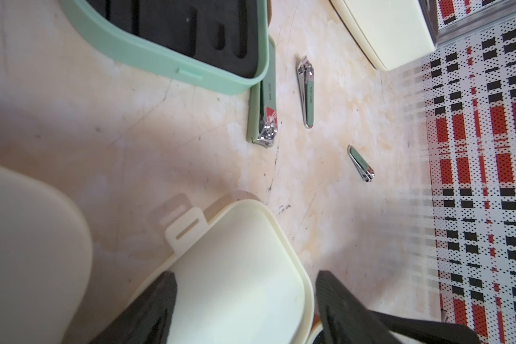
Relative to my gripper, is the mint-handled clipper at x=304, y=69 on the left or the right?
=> right
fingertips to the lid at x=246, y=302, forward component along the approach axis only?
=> 13 millimetres
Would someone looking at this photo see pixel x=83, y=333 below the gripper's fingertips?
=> yes
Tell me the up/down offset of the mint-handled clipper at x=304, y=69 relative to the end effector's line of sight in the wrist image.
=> up by 86 millimetres
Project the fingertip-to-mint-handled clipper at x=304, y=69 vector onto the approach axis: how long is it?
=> 133 millimetres
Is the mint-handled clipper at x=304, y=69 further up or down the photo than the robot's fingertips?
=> up
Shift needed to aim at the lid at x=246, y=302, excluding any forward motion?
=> right by 2 millimetres, then down by 38 millimetres
